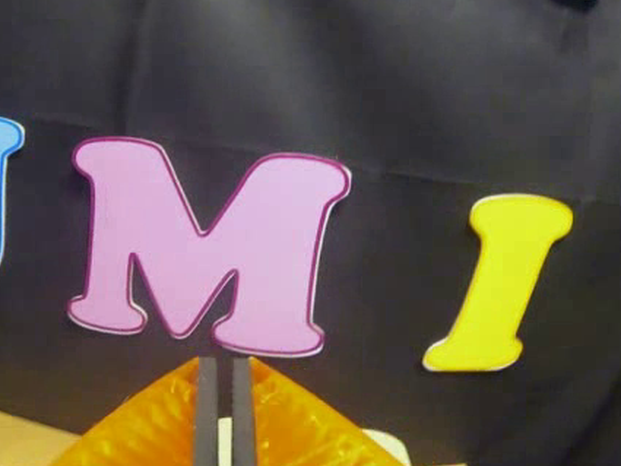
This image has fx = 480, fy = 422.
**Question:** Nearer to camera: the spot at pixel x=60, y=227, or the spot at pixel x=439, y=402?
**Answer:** spot at pixel x=60, y=227

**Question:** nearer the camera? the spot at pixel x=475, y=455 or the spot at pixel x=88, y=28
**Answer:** spot at pixel x=88, y=28

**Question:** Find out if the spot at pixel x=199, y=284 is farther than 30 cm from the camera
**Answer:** yes

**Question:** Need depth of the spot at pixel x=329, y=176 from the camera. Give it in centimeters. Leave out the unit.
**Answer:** 55.5

